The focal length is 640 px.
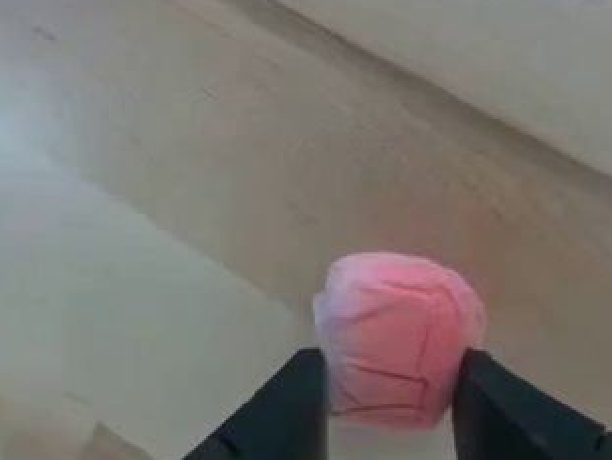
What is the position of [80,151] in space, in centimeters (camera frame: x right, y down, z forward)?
(-4.6, -1.6, 13.5)

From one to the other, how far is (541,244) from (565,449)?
54 millimetres

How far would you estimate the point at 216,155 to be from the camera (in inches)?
5.05

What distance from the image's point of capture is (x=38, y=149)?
137 millimetres

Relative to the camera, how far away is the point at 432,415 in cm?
10.3

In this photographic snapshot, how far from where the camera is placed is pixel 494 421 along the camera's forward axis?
0.265 feet

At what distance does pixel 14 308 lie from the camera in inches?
5.54

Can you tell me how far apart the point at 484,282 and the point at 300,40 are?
57 millimetres

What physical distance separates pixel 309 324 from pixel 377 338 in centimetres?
2.5

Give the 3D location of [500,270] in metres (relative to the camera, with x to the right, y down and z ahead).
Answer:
(0.036, 0.008, 0.117)

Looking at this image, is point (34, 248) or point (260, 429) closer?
point (260, 429)

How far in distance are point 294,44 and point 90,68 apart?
0.042 meters

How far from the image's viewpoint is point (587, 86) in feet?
0.365

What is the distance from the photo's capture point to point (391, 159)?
0.120m

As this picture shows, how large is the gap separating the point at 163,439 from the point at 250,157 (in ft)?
0.203

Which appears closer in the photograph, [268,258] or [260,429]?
[260,429]

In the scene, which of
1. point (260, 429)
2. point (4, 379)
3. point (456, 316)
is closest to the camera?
point (260, 429)

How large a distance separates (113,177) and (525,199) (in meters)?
0.081

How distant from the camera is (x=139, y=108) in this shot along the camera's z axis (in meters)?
0.131

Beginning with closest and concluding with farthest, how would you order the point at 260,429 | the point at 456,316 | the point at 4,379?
1. the point at 260,429
2. the point at 456,316
3. the point at 4,379

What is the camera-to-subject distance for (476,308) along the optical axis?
0.356 feet

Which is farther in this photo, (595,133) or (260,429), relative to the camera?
(595,133)

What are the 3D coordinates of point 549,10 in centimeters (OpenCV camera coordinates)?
(4.3, -3.8, 11.2)
